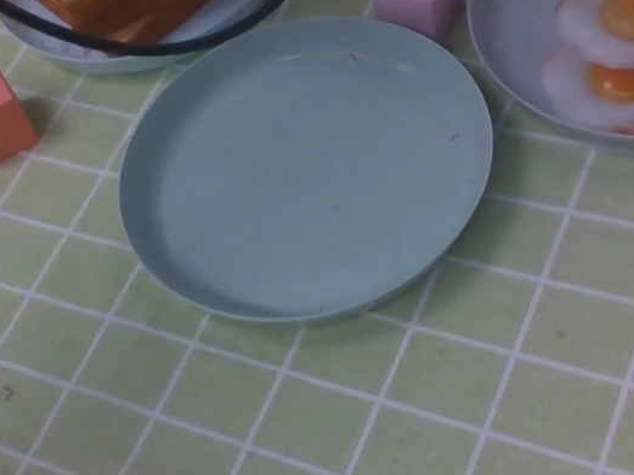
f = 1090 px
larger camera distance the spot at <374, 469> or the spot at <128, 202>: spot at <128, 202>
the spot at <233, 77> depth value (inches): 23.5
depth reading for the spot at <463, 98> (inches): 21.5
